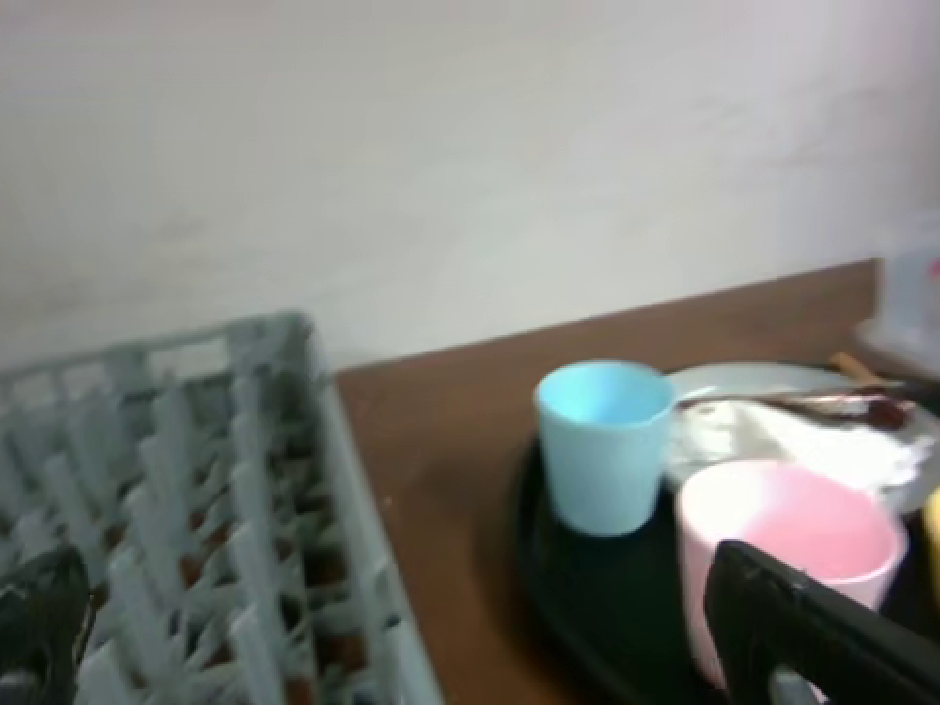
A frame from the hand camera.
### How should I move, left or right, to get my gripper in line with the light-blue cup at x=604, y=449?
right

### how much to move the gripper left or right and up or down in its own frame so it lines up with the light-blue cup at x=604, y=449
107 mm to the right, then 122 mm down

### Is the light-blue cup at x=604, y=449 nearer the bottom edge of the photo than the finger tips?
no

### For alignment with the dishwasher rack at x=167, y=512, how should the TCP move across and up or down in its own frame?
143 mm to the left, then 185 mm down

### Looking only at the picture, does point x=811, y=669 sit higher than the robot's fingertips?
no

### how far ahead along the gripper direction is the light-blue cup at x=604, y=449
211 mm

